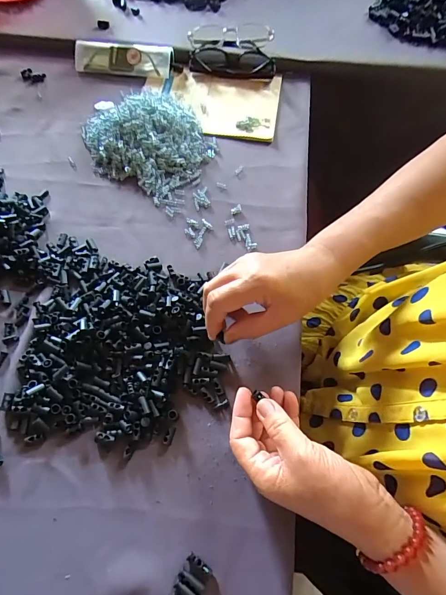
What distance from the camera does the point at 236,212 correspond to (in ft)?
1.536

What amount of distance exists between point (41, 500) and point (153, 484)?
10.7 centimetres

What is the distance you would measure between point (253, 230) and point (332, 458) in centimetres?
28.7

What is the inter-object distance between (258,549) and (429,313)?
252 mm

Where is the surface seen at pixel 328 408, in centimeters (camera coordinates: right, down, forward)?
(12.2, 13.2, 41.1)

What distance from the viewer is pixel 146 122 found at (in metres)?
0.494

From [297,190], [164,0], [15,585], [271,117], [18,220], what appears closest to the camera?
[15,585]

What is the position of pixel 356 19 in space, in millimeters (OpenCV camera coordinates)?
(225, -472, 649)

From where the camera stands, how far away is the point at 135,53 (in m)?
0.572

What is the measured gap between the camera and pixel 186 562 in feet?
0.958

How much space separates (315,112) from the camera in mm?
655

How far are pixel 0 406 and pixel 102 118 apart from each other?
1.319 feet

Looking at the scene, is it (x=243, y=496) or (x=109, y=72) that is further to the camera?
(x=109, y=72)

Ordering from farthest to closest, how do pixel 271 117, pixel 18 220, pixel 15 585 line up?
pixel 271 117, pixel 18 220, pixel 15 585

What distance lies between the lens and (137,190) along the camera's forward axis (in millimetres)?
480

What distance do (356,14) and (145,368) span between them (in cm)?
70.3

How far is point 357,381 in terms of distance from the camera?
41.1cm

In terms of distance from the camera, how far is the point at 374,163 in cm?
78.4

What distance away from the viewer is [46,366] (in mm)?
348

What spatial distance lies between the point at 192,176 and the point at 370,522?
43.0cm

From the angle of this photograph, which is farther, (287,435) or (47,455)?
(47,455)

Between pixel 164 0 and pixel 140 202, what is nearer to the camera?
pixel 140 202

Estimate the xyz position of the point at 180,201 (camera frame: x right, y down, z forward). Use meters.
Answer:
(-0.058, -0.125, 0.473)
